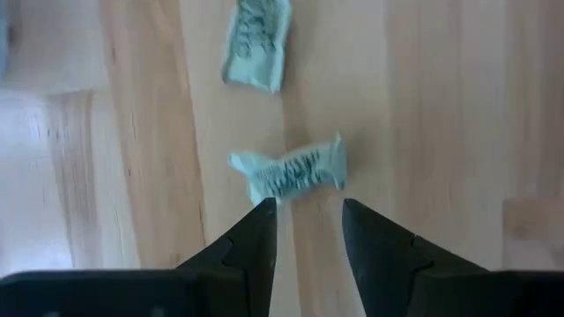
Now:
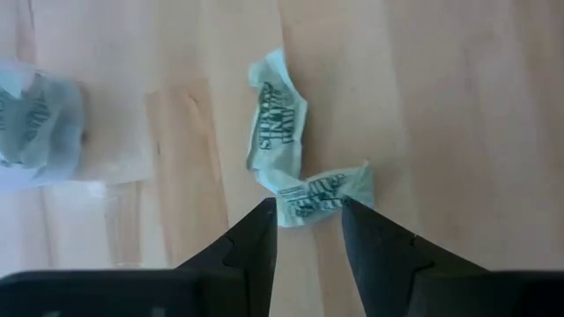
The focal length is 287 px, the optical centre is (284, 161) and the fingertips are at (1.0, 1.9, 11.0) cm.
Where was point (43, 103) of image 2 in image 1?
out of view
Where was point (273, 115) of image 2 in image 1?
[254, 19]
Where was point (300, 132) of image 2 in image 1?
[282, 38]
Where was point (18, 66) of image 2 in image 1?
out of view
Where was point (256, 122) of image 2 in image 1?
[235, 26]
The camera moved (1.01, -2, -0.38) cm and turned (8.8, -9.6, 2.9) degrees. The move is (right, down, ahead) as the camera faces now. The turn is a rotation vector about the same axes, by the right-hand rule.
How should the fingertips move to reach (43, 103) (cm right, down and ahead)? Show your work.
In image 1: out of view, so can't triangulate
Estimated depth ≈ 15.8 cm
Right of the camera ≈ -13.5 cm
Down from the camera ≈ -3.2 cm
Offset = (right, down, depth) − fingertips = (-13.5, -3.2, 15.8) − (1.0, 1.9, 11.0) = (-14.5, -5.1, 4.8) cm
Between the fingers? no
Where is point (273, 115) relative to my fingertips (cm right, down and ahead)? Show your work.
In image 1: (254, 19)
Lens distortion: small
Corrected for the turn = (254, 19) rotated by (-8.8, 9.6, -2.9) degrees = (297, 71)
Shift in y = 71 − 115 = -44 px
Pixels from centre = 71 − 161 = -90 px
Depth = (focal length × move down − pixels from centre × move ahead) / shift = (287 × (-2) − (-90) × (-0.38)) / (-44) = (-574 − 34.2) / (-44) = -608.2 / (-44) = 13.8 cm
Right of the camera = (x − centre x) × depth / focal length = (273 − 284) × 13.8 / 287 = -0.5 cm
Down from the camera = (y − centre y) × depth / focal length = (115 − 161) × 13.8 / 287 = -2.2 cm
Offset = (right, down, depth) − fingertips = (-0.5, -2.2, 13.8) − (1.0, 1.9, 11.0) = (-1.5, -4.1, 2.8) cm
Between the fingers? no
